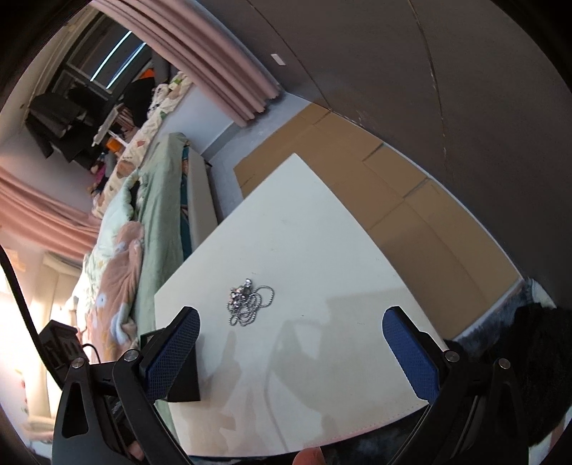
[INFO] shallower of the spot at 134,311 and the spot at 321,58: the spot at 134,311
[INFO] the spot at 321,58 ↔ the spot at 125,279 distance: 1.036 m
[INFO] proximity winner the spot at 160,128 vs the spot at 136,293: the spot at 136,293
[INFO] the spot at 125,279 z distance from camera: 0.559 m
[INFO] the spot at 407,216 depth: 0.627 m
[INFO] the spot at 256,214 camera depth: 0.331 m
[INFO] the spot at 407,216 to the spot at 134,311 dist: 0.877 m
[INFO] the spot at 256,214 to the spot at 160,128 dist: 1.567 m
